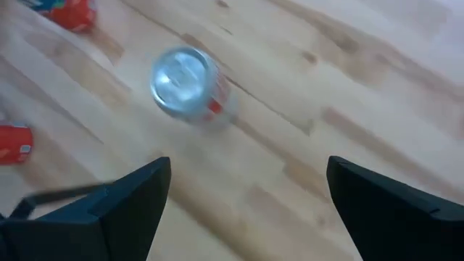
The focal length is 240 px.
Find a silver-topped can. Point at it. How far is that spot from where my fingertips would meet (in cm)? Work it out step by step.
Where the fingertips would meet: at (252, 170), depth ≈ 10.9 cm
Silver-topped can: at (192, 93), depth ≈ 19.7 cm
Ahead = object depth - fingertip depth = 19.7 - 10.9 = 8.8 cm
Right of the fingertips ≈ -4.1 cm
Down from the fingertips ≈ -5.0 cm
Straight-line distance = √(ahead² + right² + down²) = √(8.8² + (-4.1)² + (-5.0)²) = 10.9 cm
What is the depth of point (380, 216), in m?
0.073
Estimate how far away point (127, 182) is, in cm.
8.0
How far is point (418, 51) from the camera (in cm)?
28.6
